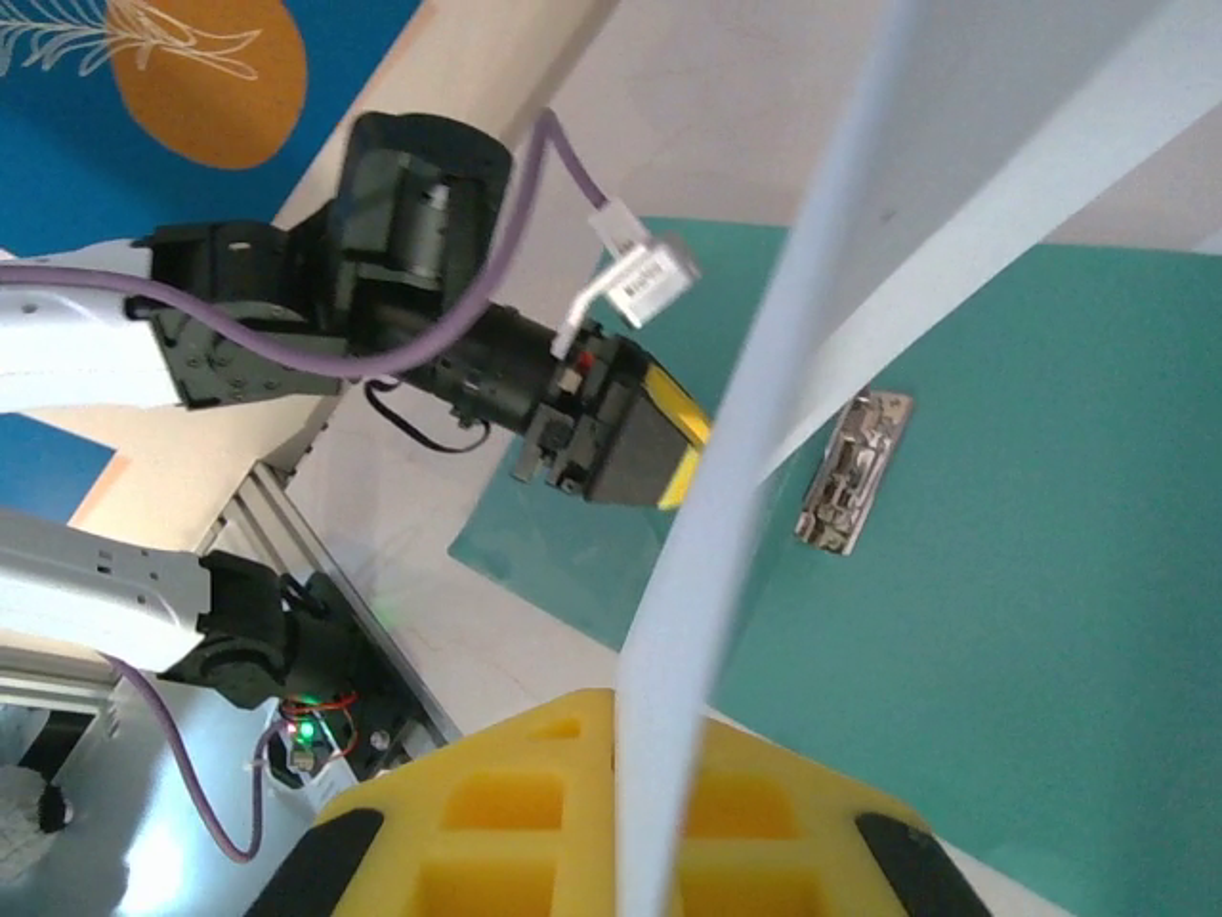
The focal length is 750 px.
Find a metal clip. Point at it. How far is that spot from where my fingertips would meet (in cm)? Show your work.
Where the fingertips would meet: pixel (618, 727), depth ≈ 9.4 cm
Metal clip: pixel (871, 421), depth ≈ 42.8 cm
Ahead = object depth - fingertip depth = 42.8 - 9.4 = 33.4 cm
Right of the fingertips ≈ 15.0 cm
Down from the fingertips ≈ -5.5 cm
Total distance = √(ahead² + right² + down²) = √(33.4² + 15.0² + (-5.5)²) = 37.0 cm
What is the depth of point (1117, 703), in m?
0.317
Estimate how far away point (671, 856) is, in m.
0.058
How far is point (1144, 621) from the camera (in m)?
0.323
